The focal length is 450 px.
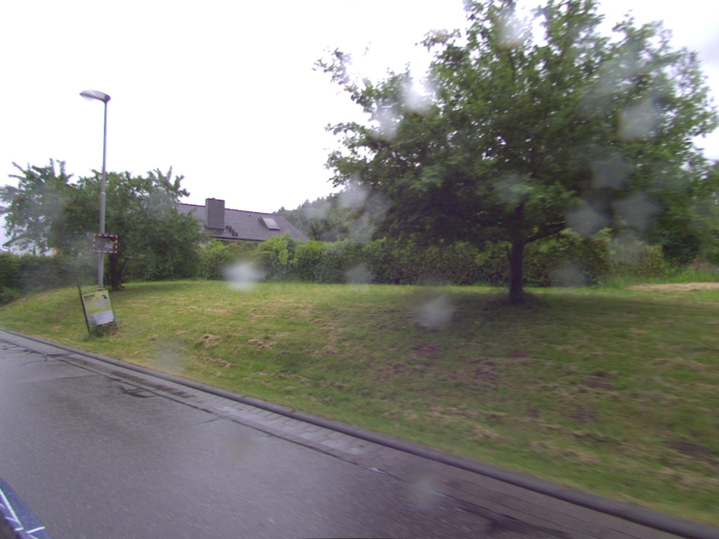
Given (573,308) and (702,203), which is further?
(573,308)

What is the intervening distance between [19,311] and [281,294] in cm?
1515

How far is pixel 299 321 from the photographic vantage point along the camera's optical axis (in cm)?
916

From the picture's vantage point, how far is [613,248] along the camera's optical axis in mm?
12531

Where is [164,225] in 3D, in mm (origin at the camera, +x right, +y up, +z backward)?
(-8322, 1832, -19066)

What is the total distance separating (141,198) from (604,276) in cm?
1671

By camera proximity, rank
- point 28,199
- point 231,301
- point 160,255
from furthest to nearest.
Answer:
point 160,255, point 28,199, point 231,301

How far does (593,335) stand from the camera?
235 inches

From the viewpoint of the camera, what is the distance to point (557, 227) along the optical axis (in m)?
7.40

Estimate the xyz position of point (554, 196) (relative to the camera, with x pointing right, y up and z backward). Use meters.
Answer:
(2.56, 0.94, -5.92)

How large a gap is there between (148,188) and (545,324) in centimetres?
1696

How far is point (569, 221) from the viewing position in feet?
24.5

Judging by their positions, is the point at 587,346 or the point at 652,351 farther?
the point at 587,346

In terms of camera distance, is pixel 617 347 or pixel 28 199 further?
pixel 28 199

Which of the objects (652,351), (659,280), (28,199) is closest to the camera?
(652,351)

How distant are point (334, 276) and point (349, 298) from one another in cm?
808

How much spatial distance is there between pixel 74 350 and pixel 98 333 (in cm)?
150

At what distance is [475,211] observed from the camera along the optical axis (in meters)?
7.17

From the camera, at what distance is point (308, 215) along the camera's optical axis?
53653 mm

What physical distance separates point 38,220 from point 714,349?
62.3 ft

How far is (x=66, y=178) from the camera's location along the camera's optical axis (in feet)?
60.9

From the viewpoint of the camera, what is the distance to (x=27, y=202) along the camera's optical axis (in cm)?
1696

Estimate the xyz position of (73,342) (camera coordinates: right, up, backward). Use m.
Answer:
(-7.63, -1.88, -11.87)
